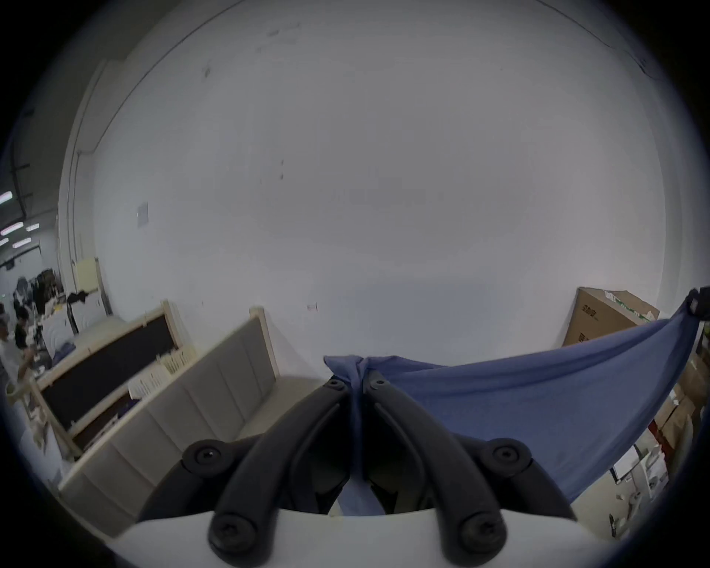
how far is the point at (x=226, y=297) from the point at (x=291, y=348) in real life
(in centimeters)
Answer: Approx. 43.2 cm
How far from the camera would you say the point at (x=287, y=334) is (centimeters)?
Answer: Approx. 94.9 cm
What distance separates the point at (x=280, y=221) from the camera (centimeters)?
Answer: Approx. 79.6 cm
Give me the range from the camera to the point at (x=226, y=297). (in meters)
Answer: Approx. 0.958 m
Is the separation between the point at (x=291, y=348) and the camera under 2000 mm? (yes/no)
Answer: Yes
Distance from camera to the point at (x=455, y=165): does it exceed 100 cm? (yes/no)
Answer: No
